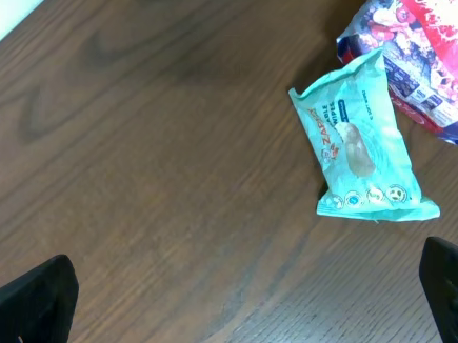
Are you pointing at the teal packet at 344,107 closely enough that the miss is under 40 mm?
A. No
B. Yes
A
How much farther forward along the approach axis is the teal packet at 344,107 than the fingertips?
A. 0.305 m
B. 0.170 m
B
